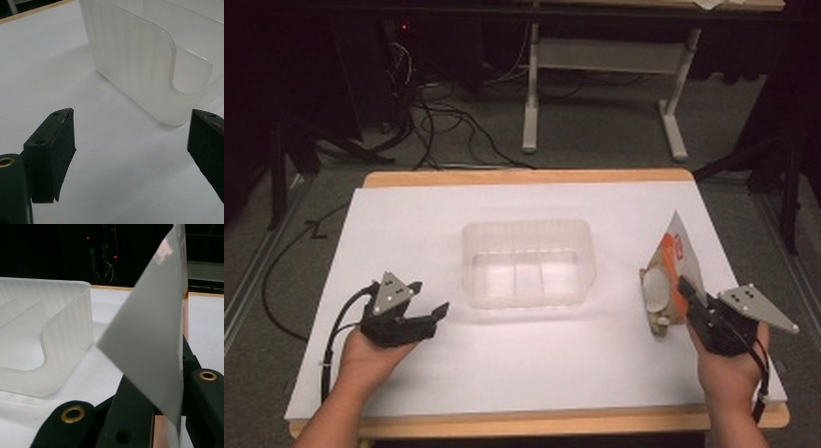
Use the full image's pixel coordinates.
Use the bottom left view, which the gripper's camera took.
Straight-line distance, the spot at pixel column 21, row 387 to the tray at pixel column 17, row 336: 0.09 metres.
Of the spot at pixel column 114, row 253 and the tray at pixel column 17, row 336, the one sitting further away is the spot at pixel column 114, row 253.
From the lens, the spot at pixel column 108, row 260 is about 2.00 metres away.
